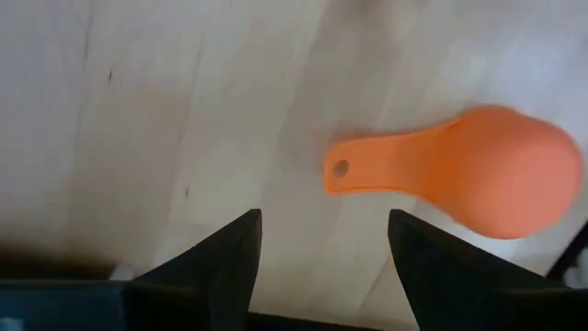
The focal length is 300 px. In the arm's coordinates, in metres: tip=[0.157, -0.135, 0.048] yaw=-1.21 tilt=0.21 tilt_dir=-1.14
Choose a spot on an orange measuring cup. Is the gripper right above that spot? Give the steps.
Orange measuring cup: pixel (497, 170)
Where the gripper would land: (293, 169)
Gap right in the picture ≈ 0.094 m
Gap up in the picture ≈ 0.005 m
Picture right, in the arm's axes = (cos(yaw), sin(yaw)) = (cos(-1.21), sin(-1.21)) = (0.353, -0.936)
Picture up, in the arm's axes = (-sin(yaw), cos(yaw)) = (0.936, 0.353)
Move = gap right · picture right + gap up · picture up = 0.094 · (0.353, -0.936) + 0.005 · (0.936, 0.353) = (0.038, -0.086) m
Goal = tip + move = (0.157, -0.135) + (0.038, -0.086) = (0.195, -0.221) m
Length of the move = √(0.038² + (-0.086)²) = 0.094 m
Lined up (within 0.02 m)? 0.094 ≥ 0.02, so no
